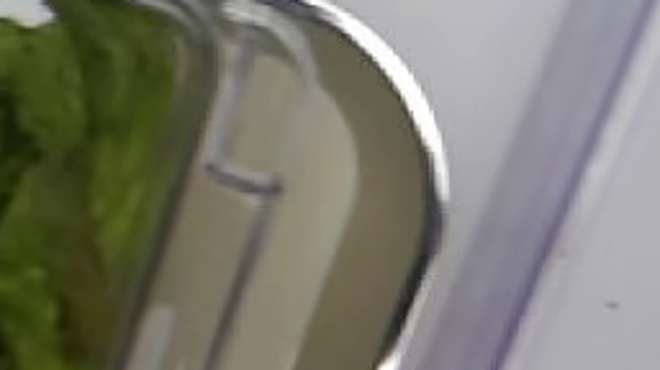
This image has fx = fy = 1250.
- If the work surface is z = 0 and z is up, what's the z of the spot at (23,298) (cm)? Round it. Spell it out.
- Three centimetres.
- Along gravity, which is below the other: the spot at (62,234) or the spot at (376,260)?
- The spot at (376,260).
